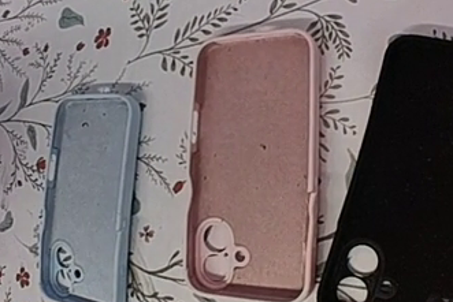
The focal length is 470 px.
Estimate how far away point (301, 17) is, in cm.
26.7
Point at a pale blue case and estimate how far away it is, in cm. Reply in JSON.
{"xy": [95, 204], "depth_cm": 30.5}
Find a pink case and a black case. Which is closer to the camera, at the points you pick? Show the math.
Pink case: at (253, 164), depth: about 25.6 cm
Black case: at (429, 185), depth: about 20.9 cm
Depths: 20.9 < 25.6
Answer: black case
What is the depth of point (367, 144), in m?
0.23
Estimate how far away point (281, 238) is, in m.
0.24
